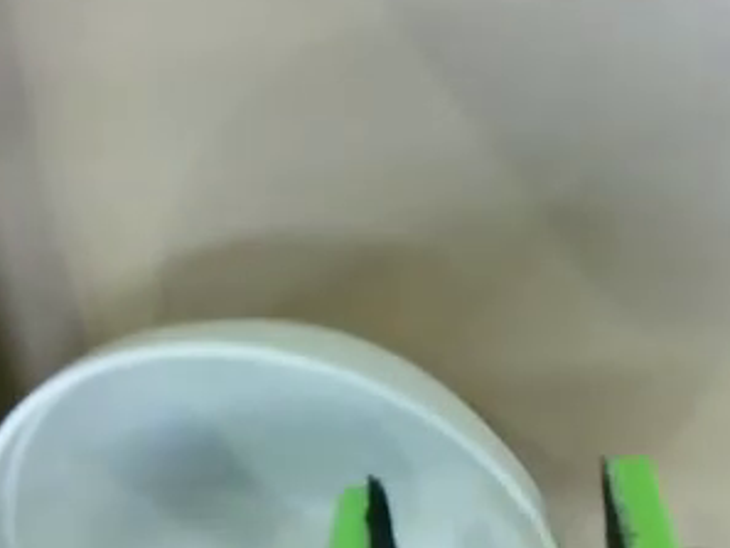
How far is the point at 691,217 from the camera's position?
167mm

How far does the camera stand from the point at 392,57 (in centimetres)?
15.8

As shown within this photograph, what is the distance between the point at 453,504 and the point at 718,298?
0.070 metres

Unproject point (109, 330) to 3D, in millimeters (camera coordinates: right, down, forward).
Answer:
(-52, 12, 176)

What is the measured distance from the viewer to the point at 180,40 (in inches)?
6.21

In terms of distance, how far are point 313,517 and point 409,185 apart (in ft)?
0.213

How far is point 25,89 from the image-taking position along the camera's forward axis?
6.34 inches

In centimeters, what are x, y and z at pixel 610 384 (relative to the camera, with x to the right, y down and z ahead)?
(5.0, 2.3, 17.8)

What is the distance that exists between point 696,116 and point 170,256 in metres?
0.105

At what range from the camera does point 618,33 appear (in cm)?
15.6

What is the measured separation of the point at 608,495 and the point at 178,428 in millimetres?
74

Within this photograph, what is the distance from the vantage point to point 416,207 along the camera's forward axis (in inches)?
6.58

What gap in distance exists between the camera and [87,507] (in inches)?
6.10

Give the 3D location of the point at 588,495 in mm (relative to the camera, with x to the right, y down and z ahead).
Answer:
(48, 49, 187)

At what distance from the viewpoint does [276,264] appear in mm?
171

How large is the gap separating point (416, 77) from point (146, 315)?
0.071 metres

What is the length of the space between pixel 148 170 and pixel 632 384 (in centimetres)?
10.6

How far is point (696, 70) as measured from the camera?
0.158 meters
